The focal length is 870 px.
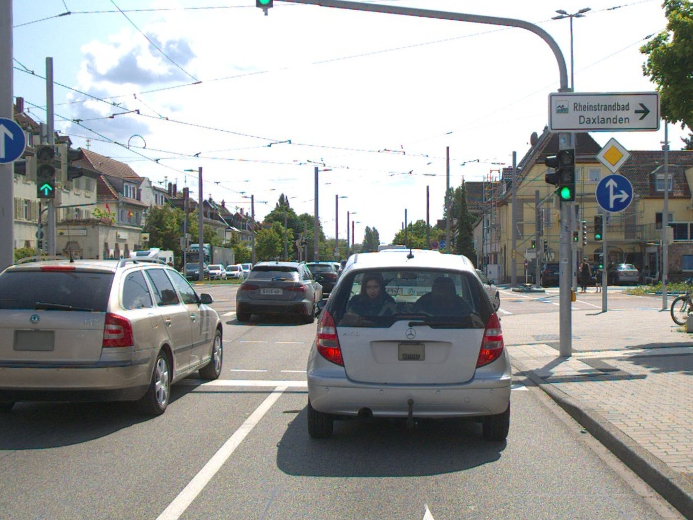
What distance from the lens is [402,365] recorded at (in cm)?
689

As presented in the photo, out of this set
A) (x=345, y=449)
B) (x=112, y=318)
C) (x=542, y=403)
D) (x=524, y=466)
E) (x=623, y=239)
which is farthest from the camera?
(x=623, y=239)

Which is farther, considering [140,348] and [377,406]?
[140,348]

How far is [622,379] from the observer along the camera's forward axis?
10.5 m

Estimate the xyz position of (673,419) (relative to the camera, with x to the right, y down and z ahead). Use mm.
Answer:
(2893, 1344, 7459)

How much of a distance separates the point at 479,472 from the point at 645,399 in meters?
3.21

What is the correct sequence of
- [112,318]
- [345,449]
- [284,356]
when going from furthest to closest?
1. [284,356]
2. [112,318]
3. [345,449]

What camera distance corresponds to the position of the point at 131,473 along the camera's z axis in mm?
6310

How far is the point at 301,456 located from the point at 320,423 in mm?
318

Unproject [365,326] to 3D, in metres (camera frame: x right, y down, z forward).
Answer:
(0.15, 0.50, 6.83)

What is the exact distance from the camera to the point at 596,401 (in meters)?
8.68

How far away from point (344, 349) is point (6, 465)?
263cm

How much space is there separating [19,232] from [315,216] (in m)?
24.0

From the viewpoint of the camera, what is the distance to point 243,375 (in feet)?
37.4

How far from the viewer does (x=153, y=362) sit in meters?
8.23

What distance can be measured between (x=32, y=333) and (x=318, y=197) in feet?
205

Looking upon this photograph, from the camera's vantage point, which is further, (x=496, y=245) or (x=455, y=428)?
(x=496, y=245)

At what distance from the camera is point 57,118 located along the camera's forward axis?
12022 millimetres

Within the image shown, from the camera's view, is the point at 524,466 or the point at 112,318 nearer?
the point at 524,466

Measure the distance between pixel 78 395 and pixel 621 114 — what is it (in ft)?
32.6

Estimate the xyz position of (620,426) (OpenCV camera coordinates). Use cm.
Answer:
(236, 137, 729)

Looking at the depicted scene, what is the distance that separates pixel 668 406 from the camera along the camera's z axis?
8.27 meters

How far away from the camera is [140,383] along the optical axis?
7.79m
